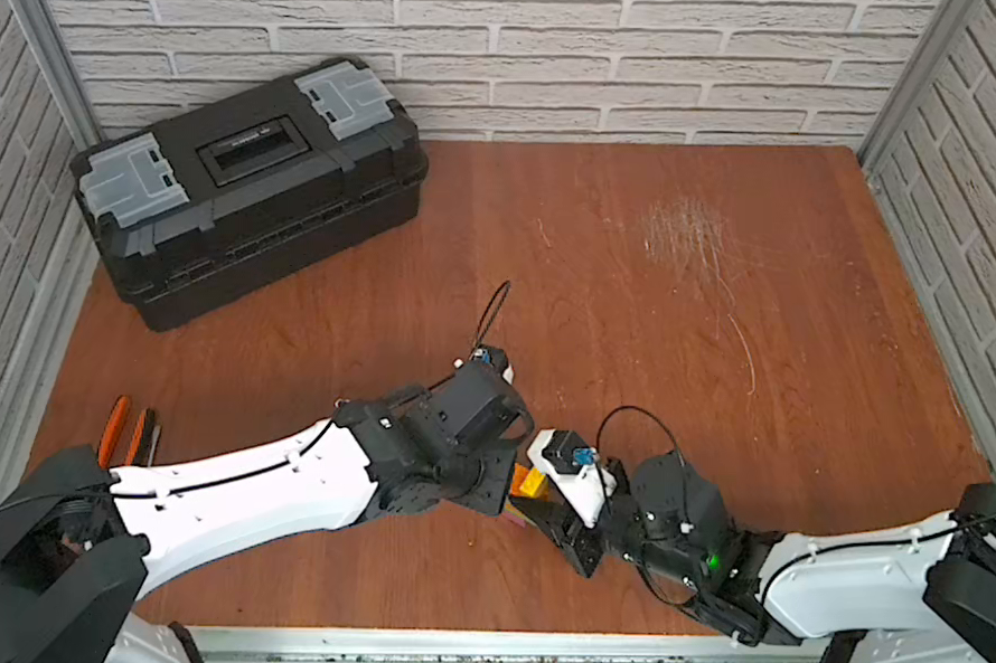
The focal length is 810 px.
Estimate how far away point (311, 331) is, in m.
1.034
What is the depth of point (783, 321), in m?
1.050
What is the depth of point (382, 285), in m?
1.079
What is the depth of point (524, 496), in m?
0.813
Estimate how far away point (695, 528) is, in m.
0.650
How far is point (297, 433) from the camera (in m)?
0.569
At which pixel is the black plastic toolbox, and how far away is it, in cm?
(200, 227), 92.6 cm
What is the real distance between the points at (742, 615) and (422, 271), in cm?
57.9
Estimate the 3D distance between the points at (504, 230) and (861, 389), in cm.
49.2
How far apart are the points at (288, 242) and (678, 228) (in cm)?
54.5
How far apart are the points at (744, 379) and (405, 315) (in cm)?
42.9
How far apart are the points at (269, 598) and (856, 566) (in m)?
0.559
